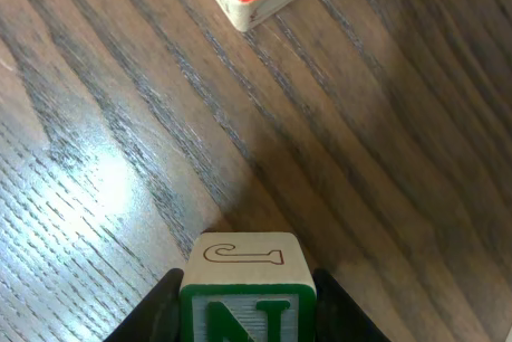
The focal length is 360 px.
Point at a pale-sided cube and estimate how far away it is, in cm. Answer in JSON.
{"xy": [247, 294], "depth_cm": 7.5}
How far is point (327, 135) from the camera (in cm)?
10.1
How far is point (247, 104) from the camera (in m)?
0.100
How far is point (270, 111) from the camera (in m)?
0.100
